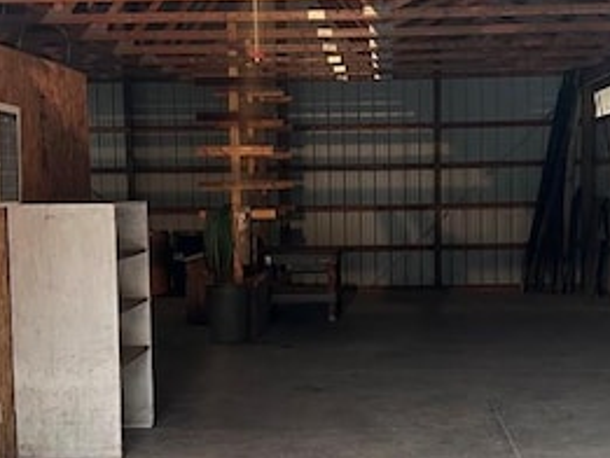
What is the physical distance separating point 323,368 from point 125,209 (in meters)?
3.07

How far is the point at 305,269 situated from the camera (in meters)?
13.1

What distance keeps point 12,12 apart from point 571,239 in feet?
30.5

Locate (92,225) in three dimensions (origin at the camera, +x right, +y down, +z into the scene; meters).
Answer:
(-1.29, -0.02, 6.17)

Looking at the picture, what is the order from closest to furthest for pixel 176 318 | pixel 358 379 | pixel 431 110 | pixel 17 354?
1. pixel 17 354
2. pixel 358 379
3. pixel 176 318
4. pixel 431 110

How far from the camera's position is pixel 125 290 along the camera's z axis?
7147mm

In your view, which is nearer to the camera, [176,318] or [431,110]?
[176,318]

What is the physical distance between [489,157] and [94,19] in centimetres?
883

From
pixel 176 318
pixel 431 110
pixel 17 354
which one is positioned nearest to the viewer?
pixel 17 354

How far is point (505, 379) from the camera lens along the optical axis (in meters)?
8.49

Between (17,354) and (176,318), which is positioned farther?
(176,318)

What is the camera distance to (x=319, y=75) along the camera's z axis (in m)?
14.4

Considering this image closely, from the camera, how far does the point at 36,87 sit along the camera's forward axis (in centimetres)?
696

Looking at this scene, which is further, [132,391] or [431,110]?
[431,110]

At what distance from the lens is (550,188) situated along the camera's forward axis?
14955 millimetres

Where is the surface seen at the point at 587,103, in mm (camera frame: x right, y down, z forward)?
(4213, -1852, 14807)

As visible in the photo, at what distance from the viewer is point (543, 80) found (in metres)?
15.6

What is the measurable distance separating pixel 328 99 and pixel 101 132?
3.72 meters

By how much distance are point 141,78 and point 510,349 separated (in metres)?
7.49

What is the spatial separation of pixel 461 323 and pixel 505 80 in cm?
527

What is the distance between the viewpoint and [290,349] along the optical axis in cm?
1043

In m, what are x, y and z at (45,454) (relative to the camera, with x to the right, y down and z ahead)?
(-1.63, 1.43, 6.35)

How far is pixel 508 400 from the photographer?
766cm
